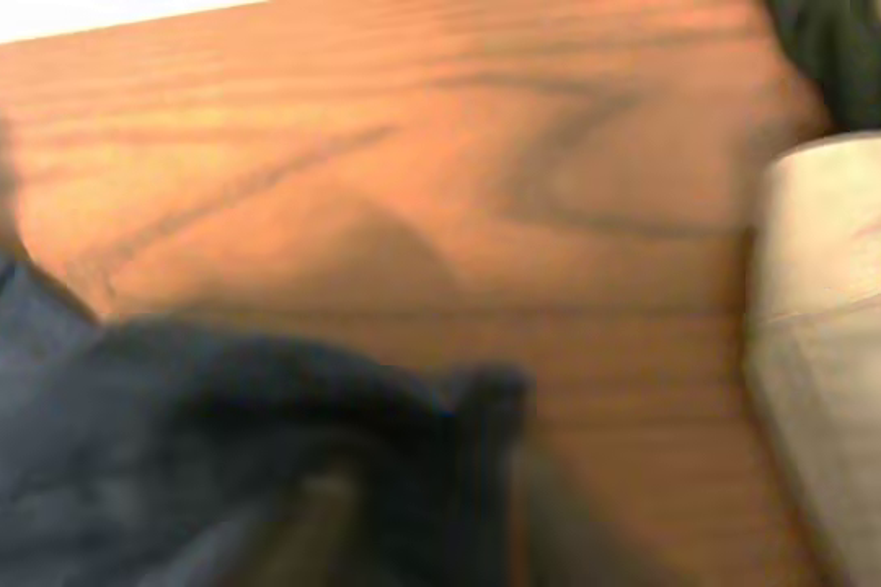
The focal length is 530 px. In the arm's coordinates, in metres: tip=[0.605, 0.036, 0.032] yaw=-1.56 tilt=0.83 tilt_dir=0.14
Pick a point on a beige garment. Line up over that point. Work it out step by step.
Beige garment: at (857, 328)
Going straight down, the gripper lands at: (444, 491)
Offset right in the picture ≈ 0.087 m
Offset up in the picture ≈ 0.031 m
Picture right, in the arm's axes = (cos(yaw), sin(yaw)) = (cos(-1.56), sin(-1.56)) = (0.011, -1.000)
Picture up, in the arm's axes = (-sin(yaw), cos(yaw)) = (1.000, 0.011)
Move = offset right × picture right + offset up × picture up = 0.087 × (0.011, -1.000) + 0.031 × (1.000, 0.011) = (0.032, -0.087) m
Target = tip + move = (0.605, 0.036) + (0.032, -0.087) = (0.637, -0.051) m
Length of the move = √(0.032² + (-0.087)²) = 0.093 m
Lined up to begin with (within 0.02 m)? 0.093 ≥ 0.02, so no
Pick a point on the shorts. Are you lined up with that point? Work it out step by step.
Shorts: at (190, 441)
Going straight down, the gripper lands at: (444, 491)
Offset right in the picture ≈ -0.065 m
Offset up in the picture ≈ 0.012 m
Picture right, in the arm's axes = (cos(yaw), sin(yaw)) = (cos(-1.56), sin(-1.56)) = (0.011, -1.000)
Picture up, in the arm's axes = (-sin(yaw), cos(yaw)) = (1.000, 0.011)
Move = offset right × picture right + offset up × picture up = -0.065 × (0.011, -1.000) + 0.012 × (1.000, 0.011) = (0.011, 0.065) m
Target = tip + move = (0.605, 0.036) + (0.011, 0.065) = (0.616, 0.101) m
Length of the move = √(0.011² + 0.065²) = 0.066 m
Lined up (within 0.02 m)? 0.066 ≥ 0.02, so no
